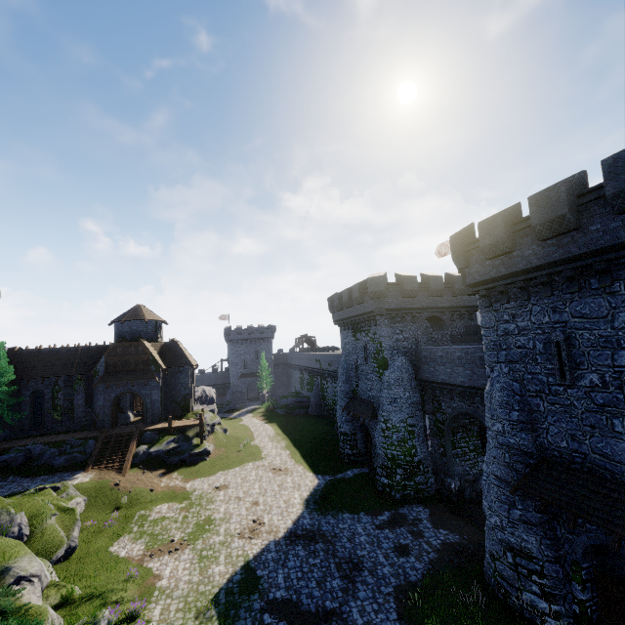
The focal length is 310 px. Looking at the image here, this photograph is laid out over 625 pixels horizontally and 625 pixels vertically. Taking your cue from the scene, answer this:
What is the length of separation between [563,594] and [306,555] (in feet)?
38.1

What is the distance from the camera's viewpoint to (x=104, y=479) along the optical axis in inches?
1008

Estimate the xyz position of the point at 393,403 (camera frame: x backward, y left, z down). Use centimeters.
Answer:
(-2470, -637, 722)

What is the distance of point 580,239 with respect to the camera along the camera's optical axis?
11.1 meters

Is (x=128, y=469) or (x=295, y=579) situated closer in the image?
(x=295, y=579)

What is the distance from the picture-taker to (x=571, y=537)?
480 inches

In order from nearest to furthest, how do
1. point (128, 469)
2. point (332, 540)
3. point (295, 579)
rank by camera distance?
1. point (295, 579)
2. point (332, 540)
3. point (128, 469)

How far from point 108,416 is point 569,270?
3956 centimetres

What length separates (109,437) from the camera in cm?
3078

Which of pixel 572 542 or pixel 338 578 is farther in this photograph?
pixel 338 578

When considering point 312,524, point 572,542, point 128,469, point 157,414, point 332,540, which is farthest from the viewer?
point 157,414

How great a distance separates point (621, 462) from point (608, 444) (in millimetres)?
574

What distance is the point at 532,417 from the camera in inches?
534

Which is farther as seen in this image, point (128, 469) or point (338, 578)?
point (128, 469)

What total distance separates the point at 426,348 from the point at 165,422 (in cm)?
2844

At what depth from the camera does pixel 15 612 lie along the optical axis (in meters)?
11.1

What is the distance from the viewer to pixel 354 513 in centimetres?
2167

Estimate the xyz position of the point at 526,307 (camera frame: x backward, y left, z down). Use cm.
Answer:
(-1363, -935, -23)

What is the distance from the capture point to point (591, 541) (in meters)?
11.5

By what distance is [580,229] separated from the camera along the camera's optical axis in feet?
36.3

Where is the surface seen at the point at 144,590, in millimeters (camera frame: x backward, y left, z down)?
(-15258, 8225, 13565)

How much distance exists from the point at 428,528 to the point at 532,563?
737 centimetres

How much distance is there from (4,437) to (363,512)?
114 feet
